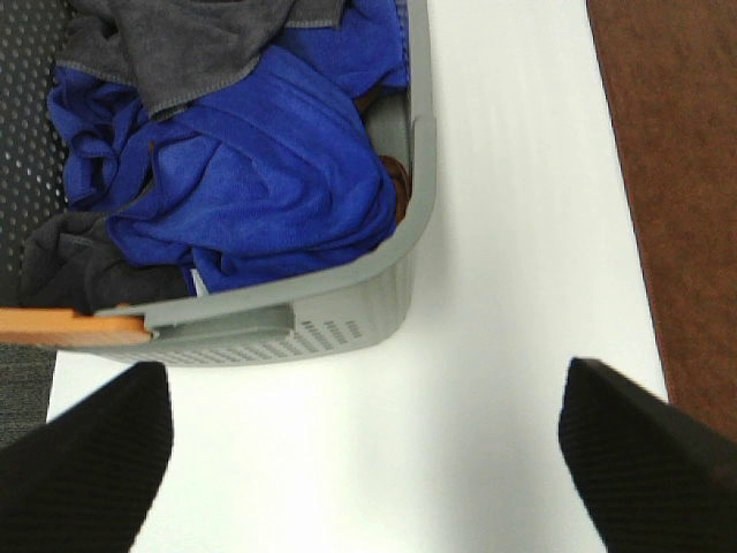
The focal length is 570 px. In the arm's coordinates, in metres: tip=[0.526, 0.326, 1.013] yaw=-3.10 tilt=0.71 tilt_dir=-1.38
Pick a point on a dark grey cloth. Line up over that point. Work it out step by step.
Dark grey cloth: pixel (75, 267)
Going straight down, the gripper lands at: (408, 435)
Offset right in the picture ≈ -0.203 m
Offset up in the picture ≈ 0.098 m
Picture right, in the arm's axes = (cos(yaw), sin(yaw)) = (cos(-3.10), sin(-3.10)) = (-0.999, -0.042)
Picture up, in the arm's axes = (-sin(yaw), cos(yaw)) = (0.042, -0.999)
Move = offset right × picture right + offset up × picture up = -0.203 × (-0.999, -0.042) + 0.098 × (0.042, -0.999) = (0.207, -0.089) m
Goal = tip + move = (0.526, 0.326) + (0.207, -0.089) = (0.733, 0.237) m
Length of the move = √(0.207² + (-0.089)²) = 0.225 m
Already lined up (within 0.02 m)? 0.225 ≥ 0.02, so no
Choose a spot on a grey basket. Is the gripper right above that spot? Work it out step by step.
Grey basket: pixel (347, 308)
Going straight down, the gripper lands at: (408, 435)
Offset right in the picture ≈ -0.023 m
Offset up in the picture ≈ 0.053 m
Picture right, in the arm's axes = (cos(yaw), sin(yaw)) = (cos(-3.10), sin(-3.10)) = (-0.999, -0.042)
Picture up, in the arm's axes = (-sin(yaw), cos(yaw)) = (0.042, -0.999)
Move = offset right × picture right + offset up × picture up = -0.023 × (-0.999, -0.042) + 0.053 × (0.042, -0.999) = (0.025, -0.052) m
Goal = tip + move = (0.526, 0.326) + (0.025, -0.052) = (0.551, 0.274) m
Length of the move = √(0.025² + (-0.052)²) = 0.058 m
Lined up (within 0.02 m)? 0.058 ≥ 0.02, so no
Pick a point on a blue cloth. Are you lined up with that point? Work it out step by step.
Blue cloth: pixel (272, 189)
Going straight down, the gripper lands at: (408, 435)
Offset right in the picture ≈ -0.083 m
Offset up in the picture ≈ 0.151 m
Picture right, in the arm's axes = (cos(yaw), sin(yaw)) = (cos(-3.10), sin(-3.10)) = (-0.999, -0.042)
Picture up, in the arm's axes = (-sin(yaw), cos(yaw)) = (0.042, -0.999)
Move = offset right × picture right + offset up × picture up = -0.083 × (-0.999, -0.042) + 0.151 × (0.042, -0.999) = (0.089, -0.147) m
Goal = tip + move = (0.526, 0.326) + (0.089, -0.147) = (0.615, 0.179) m
Length of the move = √(0.089² + (-0.147)²) = 0.172 m
Lined up (within 0.02 m)? 0.172 ≥ 0.02, so no
